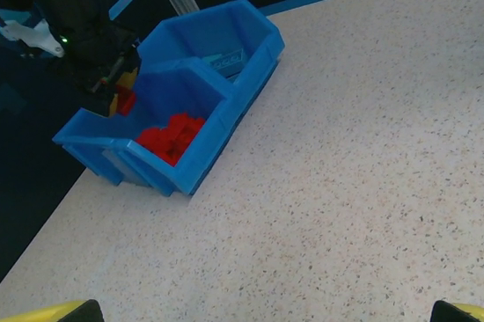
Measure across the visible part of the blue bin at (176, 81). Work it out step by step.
Real size ≈ 35.7 cm
Edges: (109, 180), (263, 15)
Size in the image = √((263 - 109)² + (180 - 15)²) = 226 px
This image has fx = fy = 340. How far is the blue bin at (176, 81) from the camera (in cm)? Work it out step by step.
Distance = focal length · real size / size in the image = 340 · 35.7 / 226 = 53.7 cm
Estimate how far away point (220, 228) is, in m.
0.41
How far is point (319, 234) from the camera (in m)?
0.35
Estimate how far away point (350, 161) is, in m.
0.39
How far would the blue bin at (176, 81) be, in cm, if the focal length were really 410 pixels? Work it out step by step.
Distance = focal length · real size / size in the image = 410 · 35.7 / 226 = 64.8 cm
